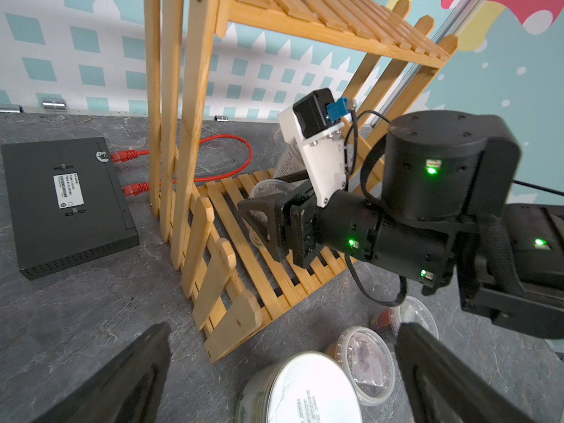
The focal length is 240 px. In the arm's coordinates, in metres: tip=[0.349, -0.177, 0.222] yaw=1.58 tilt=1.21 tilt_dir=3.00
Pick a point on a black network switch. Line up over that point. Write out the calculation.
Black network switch: at (66, 205)
Going straight down, the gripper lands at: (207, 391)
Gap right in the image ≈ -0.189 m
Gap up in the image ≈ 0.150 m
Image right, in the arm's axes = (cos(yaw), sin(yaw)) = (cos(1.58), sin(1.58)) = (-0.009, 1.000)
Image up, in the arm's axes = (-sin(yaw), cos(yaw)) = (-1.000, -0.009)
Move = gap right · image right + gap up · image up = -0.189 · (-0.009, 1.000) + 0.150 · (-1.000, -0.009) = (-0.148, -0.190) m
New position = tip + move = (0.349, -0.177) + (-0.148, -0.190) = (0.201, -0.367) m
Length of the move = √((-0.148)² + (-0.190)²) = 0.241 m
Lined up before the move (within 0.02 m)? 0.241 ≥ 0.02, so no
